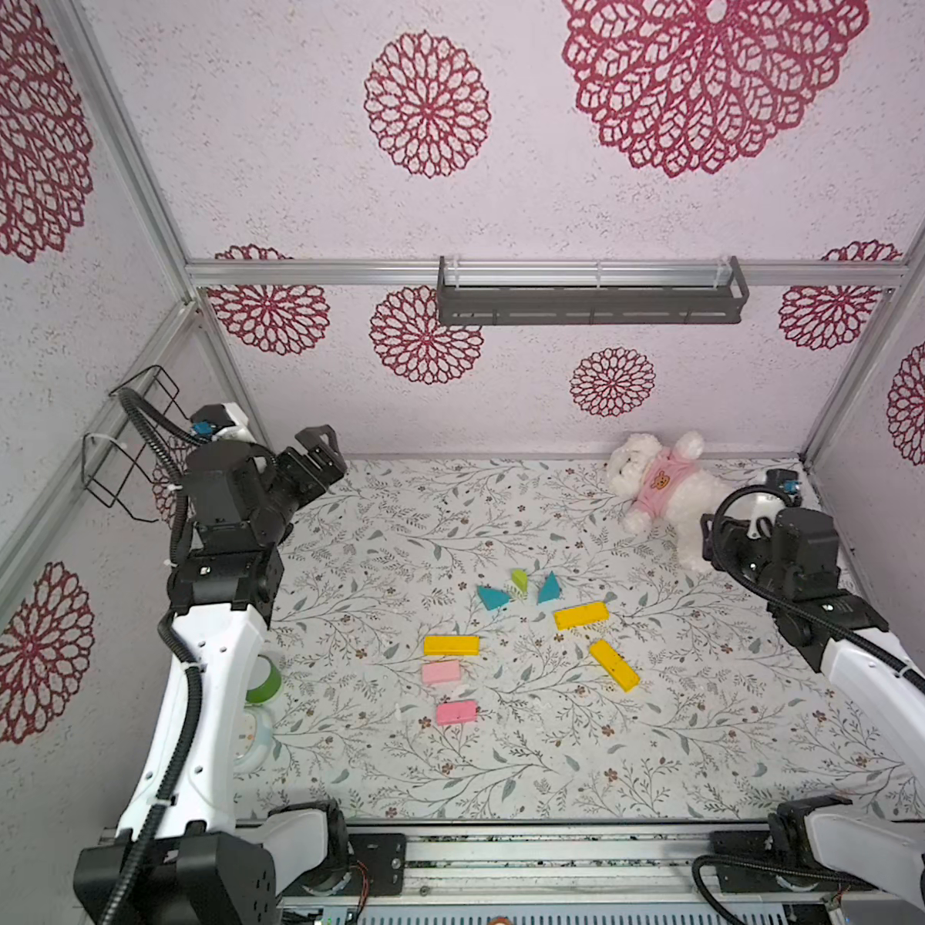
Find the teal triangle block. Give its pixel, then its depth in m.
(494, 599), 1.022 m
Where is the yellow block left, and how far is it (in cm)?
(436, 645), 95.5 cm
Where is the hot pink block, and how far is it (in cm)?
(466, 713), 88.0 cm
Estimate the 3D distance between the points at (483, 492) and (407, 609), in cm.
30.2
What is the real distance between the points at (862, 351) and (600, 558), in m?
0.616
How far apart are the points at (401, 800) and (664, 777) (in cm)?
37.8
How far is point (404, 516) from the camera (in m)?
1.136
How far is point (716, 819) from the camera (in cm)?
79.5
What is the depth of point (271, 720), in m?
0.864
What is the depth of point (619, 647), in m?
0.960
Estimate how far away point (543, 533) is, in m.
1.118
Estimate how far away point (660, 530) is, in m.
1.118
